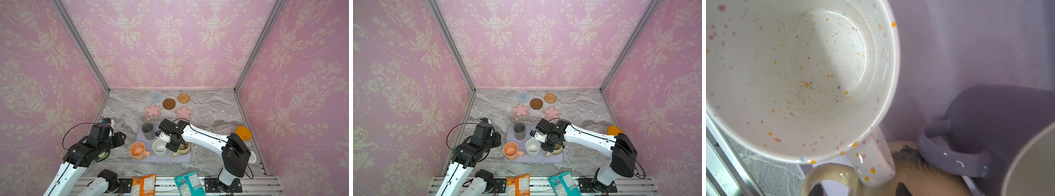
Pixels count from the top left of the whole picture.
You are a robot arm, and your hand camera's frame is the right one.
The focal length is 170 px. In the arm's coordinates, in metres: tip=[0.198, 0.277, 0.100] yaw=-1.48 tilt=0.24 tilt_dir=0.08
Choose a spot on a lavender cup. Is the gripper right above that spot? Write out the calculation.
Lavender cup: pixel (1005, 112)
Going straight down, the gripper lands at: (856, 128)
Gap right in the picture ≈ 0.100 m
Gap up in the picture ≈ 0.036 m
Picture right, in the arm's axes = (cos(yaw), sin(yaw)) = (cos(-1.48), sin(-1.48)) = (0.091, -0.996)
Picture up, in the arm's axes = (-sin(yaw), cos(yaw)) = (0.996, 0.091)
Move = gap right * picture right + gap up * picture up = 0.100 * (0.091, -0.996) + 0.036 * (0.996, 0.091) = (0.045, -0.096) m
New position = tip + move = (0.198, 0.277) + (0.045, -0.096) = (0.243, 0.181) m
Distance to move = sqrt(0.045^2 + (-0.096)^2) = 0.106 m
Lined up (within 0.02 m)? 0.106 >= 0.02, so no
